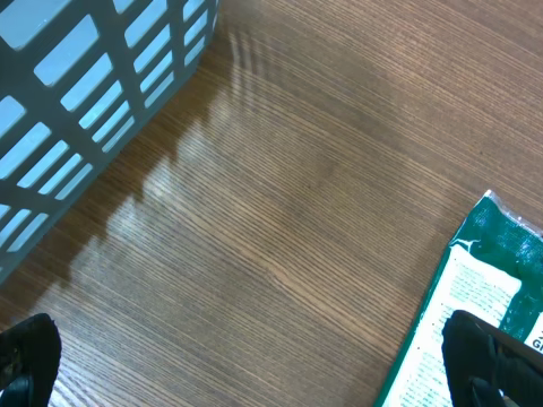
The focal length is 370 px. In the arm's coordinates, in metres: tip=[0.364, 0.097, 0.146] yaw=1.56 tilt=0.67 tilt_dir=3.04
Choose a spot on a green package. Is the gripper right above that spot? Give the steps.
Green package: at (511, 277)
Spot straight below the gripper: (234, 302)
Error right in the image ~ 0.195 m
Error up in the image ~ 0.017 m
Image right, in the arm's axes = (cos(yaw), sin(yaw)) = (cos(1.56), sin(1.56)) = (0.011, 1.000)
Image up, in the arm's axes = (-sin(yaw), cos(yaw)) = (-1.000, 0.011)
Move = error right * image right + error up * image up = 0.195 * (0.011, 1.000) + 0.017 * (-1.000, 0.011) = (-0.015, 0.195) m
New position = tip + move = (0.364, 0.097) + (-0.015, 0.195) = (0.349, 0.292) m
Length of the move = sqrt((-0.015)**2 + 0.195**2) = 0.196 m
Lined up (within 0.02 m)? 0.196 >= 0.02, so no
